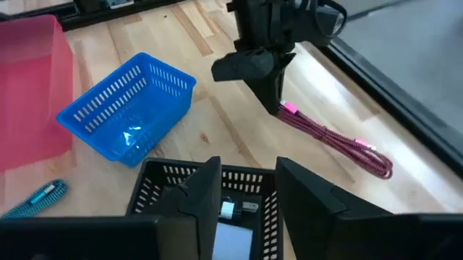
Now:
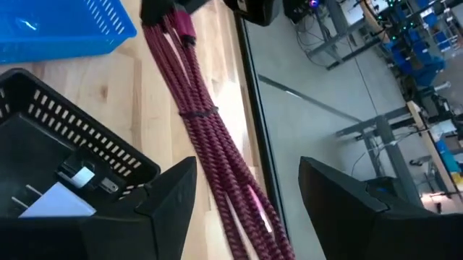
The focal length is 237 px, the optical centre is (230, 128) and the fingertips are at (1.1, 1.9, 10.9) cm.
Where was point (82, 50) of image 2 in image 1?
[174, 119]
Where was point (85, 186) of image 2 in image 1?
[233, 216]
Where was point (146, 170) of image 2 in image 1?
[269, 179]
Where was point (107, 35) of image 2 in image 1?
[180, 95]
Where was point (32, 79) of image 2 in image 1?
[157, 161]
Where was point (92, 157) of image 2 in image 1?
[224, 192]
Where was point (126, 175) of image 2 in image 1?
[258, 191]
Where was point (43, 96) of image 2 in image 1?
[169, 167]
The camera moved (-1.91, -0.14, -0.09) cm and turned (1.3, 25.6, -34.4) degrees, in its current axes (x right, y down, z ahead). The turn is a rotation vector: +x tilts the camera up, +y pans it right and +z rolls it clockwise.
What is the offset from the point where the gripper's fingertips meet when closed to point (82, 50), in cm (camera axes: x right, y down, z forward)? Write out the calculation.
Match in image 1: (174, 119)
Lens distortion: small, but the point shifts too little to triangulate reliably
Depth by eye: about 27.2 cm
Right of the camera: about -17.3 cm
Down from the camera: about -9.0 cm
From the fingertips = (right, down, depth) - fingertips = (-17.3, -9.0, 27.2) - (1.1, 1.9, 10.9) = (-18.4, -10.9, 16.3) cm
Between the fingers? no
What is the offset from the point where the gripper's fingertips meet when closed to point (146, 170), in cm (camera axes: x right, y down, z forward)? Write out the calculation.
Match in image 1: (269, 179)
Lens distortion: small
Without the rotation = (269, 179) rotated by (-1.3, -25.6, 34.4) degrees = (127, 169)
Shift in x = 127 - 146 = -19 px
Pixels from centre = 127 - 230 = -103 px
Depth = (focal length * move right - pixels from centre * move ahead) / shift = (237 * (-1.91) - (-103) * (-0.09)) / (-19) = (-452.67 - 9.27) / (-19) = -461.94 / (-19) = 24.3 cm
Right of the camera = (x - centre x) * depth / focal length = (146 - 230) * 24.3 / 237 = -8.6 cm
Down from the camera = (y - centre y) * depth / focal length = (170 - 128) * 24.3 / 237 = 4.3 cm
From the fingertips = (right, down, depth) - fingertips = (-8.6, 4.3, 24.3) - (1.1, 1.9, 10.9) = (-9.7, 2.4, 13.4) cm
Between the fingers? no
